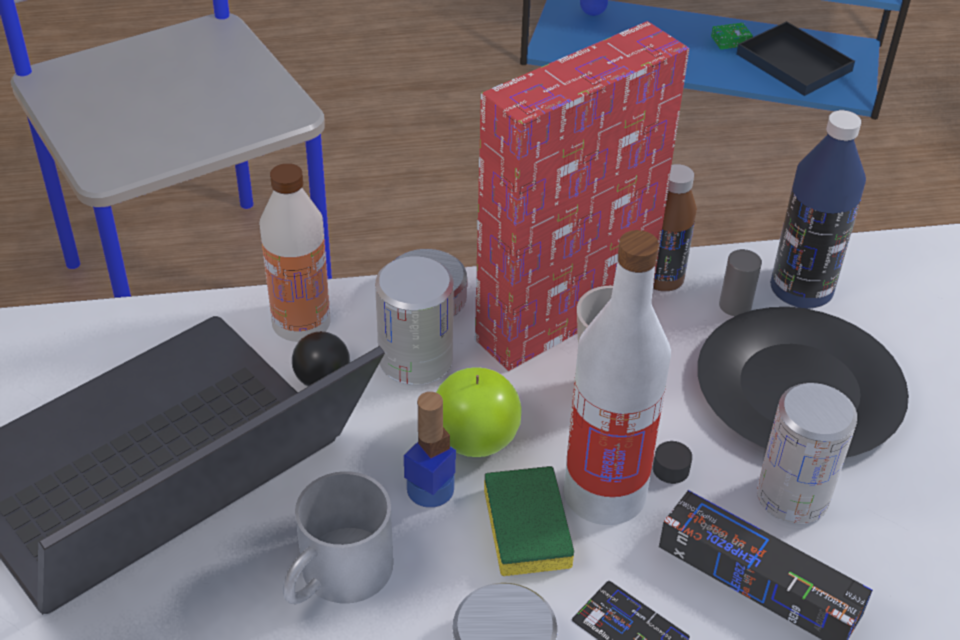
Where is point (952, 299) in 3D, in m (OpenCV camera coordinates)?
(0.500, -0.022, 1.419)

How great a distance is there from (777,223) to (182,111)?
1.271 meters

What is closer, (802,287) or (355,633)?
(355,633)

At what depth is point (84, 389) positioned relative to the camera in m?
1.286

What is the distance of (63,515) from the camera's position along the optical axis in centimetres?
117.7

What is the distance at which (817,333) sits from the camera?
4.476 feet

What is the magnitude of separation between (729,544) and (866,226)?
6.063ft

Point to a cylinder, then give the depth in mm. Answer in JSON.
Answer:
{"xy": [430, 417], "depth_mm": 1137}

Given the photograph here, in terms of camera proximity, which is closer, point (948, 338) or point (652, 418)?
point (652, 418)

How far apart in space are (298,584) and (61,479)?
0.244 metres

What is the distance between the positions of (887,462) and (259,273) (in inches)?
65.90

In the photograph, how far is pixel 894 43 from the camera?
2972mm

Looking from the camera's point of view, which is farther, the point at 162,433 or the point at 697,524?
the point at 162,433

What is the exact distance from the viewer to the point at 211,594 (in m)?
1.137

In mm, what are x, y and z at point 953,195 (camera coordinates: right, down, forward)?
(1032, -271, 2920)

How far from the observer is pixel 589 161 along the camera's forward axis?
121.1cm

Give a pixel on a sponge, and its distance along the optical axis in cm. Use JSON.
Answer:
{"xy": [528, 521], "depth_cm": 116.9}

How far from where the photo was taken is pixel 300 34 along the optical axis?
3.324 m

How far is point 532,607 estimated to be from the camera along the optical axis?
1093 millimetres
